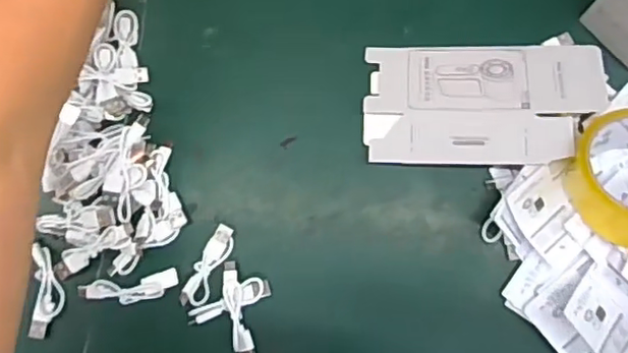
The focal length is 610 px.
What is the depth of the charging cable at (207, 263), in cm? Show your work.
Edges: (229, 226), (187, 309)
Real size ≈ 7.1 cm
Size in pixels = sqrt((229 - 187)^2 + (309 - 226)^2) = 93 px
Distance from the camera = focal length * real size / size in pixels = 610 * 7.1 / 93 = 46.6 cm
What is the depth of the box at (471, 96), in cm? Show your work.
Edges: (362, 109), (609, 102)
Real size ≈ 19.9 cm
Size in pixels = sqrt((609 - 362)^2 + (109 - 102)^2) = 247 px
Distance from the camera = focal length * real size / size in pixels = 610 * 19.9 / 247 = 49.1 cm
